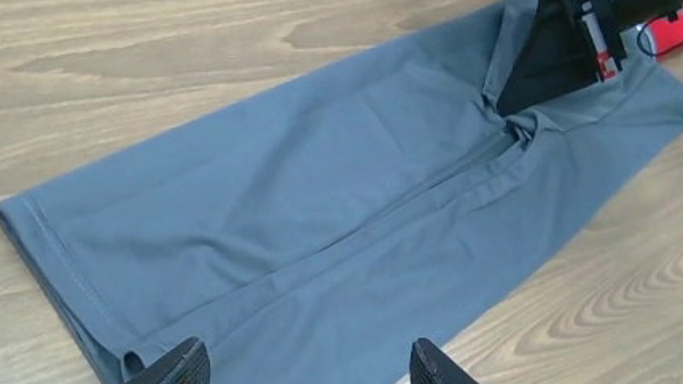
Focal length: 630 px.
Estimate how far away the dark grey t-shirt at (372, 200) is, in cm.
45.0
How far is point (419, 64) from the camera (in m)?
0.51
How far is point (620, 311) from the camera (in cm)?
49.4
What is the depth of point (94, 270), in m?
0.35
